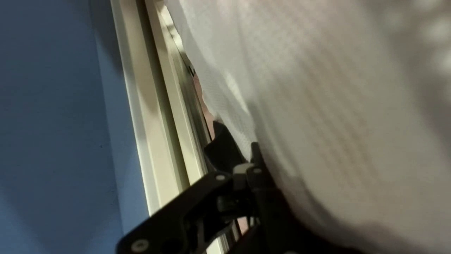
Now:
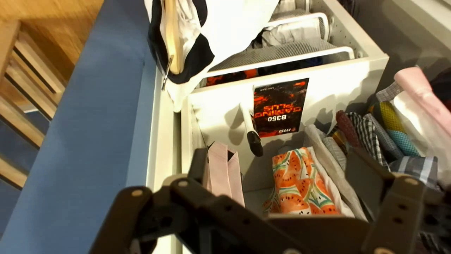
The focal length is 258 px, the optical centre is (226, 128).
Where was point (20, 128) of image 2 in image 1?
out of view
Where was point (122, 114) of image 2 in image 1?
[75, 44]
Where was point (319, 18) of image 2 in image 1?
out of view
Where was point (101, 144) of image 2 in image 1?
[58, 94]
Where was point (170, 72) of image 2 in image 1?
out of view
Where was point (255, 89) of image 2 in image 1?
out of view
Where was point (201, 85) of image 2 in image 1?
out of view
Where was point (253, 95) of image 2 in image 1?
out of view
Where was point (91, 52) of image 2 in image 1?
out of view
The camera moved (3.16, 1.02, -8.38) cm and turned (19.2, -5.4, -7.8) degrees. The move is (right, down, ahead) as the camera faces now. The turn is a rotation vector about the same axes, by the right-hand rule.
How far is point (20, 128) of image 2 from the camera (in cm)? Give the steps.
Same point in image 1: out of view, so can't triangulate
Estimated depth ≈ 103.7 cm
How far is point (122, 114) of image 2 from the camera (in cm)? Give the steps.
Same point in image 1: (75, 44)
Lens distortion: small
With the camera's turn undone = (75, 44) rotated by (-19.2, 5.4, 7.8) degrees = (119, 119)
Parallax in y = 119 - 114 = 5 px, too small to triangulate
Estimated depth ≈ 35.8 cm
